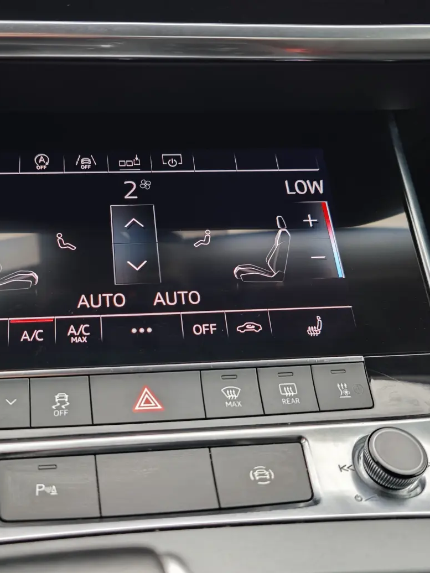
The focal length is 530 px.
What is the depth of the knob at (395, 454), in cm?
20.5
